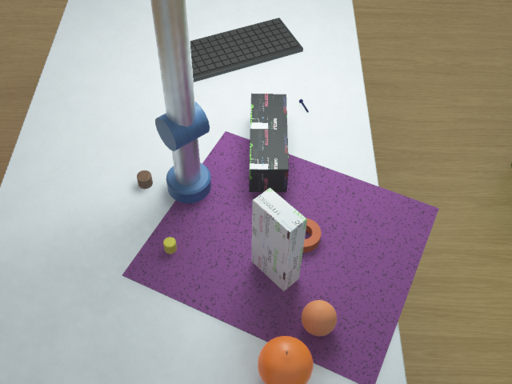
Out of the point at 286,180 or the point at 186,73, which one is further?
the point at 286,180

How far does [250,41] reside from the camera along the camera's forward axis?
141.3 cm

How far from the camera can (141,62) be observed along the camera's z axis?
138.6 cm

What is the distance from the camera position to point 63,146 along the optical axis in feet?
4.00

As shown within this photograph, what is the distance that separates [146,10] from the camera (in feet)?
4.96

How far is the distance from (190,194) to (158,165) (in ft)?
0.42

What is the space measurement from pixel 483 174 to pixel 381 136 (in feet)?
1.26

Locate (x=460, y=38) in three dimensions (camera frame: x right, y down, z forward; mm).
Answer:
(884, -666, 2581)

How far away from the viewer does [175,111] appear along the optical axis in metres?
0.96

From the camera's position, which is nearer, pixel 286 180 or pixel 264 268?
pixel 264 268

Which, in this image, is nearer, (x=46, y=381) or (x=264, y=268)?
(x=46, y=381)

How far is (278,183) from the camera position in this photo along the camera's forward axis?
112.8cm

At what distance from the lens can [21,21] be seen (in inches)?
102.63

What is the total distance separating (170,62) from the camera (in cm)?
88.3

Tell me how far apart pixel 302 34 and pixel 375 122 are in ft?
2.86

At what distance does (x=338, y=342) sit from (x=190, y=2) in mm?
980

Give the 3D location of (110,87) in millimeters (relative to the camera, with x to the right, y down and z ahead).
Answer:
(-326, -233, 1330)

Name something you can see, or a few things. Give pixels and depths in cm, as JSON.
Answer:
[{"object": "keyboard", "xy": [242, 48], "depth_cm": 139.6}]
